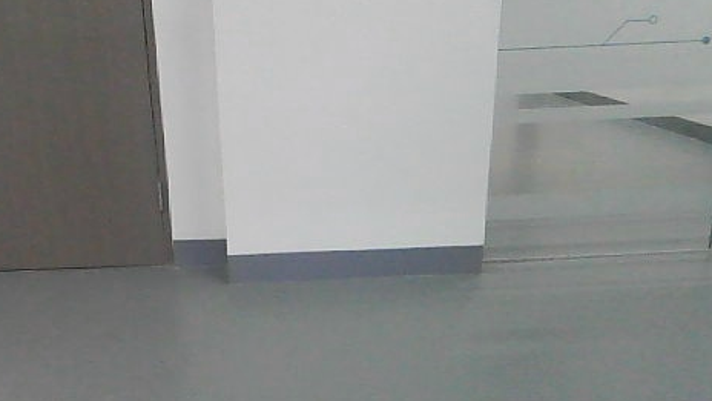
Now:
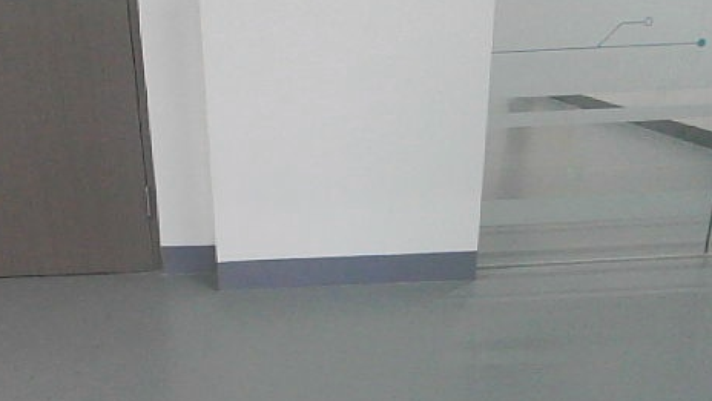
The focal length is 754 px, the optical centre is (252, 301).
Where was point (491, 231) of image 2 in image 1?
[498, 226]
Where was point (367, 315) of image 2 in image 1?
[374, 308]
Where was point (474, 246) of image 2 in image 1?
[481, 240]
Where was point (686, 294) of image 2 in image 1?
[690, 288]
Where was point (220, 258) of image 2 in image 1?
[230, 252]
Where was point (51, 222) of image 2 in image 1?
[66, 216]
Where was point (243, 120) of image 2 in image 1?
[253, 116]
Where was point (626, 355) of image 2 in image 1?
[629, 347]
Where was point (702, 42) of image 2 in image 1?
[706, 39]
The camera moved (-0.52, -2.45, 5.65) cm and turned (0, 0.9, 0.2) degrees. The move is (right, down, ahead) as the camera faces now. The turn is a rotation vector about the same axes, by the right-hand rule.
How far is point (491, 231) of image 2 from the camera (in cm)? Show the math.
In image 1: (498, 226)
Lens distortion: small
With the camera's turn undone = (498, 226) rotated by (0, -0.9, -0.2) degrees = (485, 226)
Parallax in x = 485 − 491 = -6 px, too small to triangulate
Depth ≈ 274.2 cm
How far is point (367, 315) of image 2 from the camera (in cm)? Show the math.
In image 1: (374, 308)
Lens distortion: small
With the camera's turn undone = (374, 308) rotated by (0, -0.9, -0.2) degrees = (362, 308)
Parallax in y = 308 − 315 = -7 px, too small to triangulate
Depth ≈ 245.1 cm
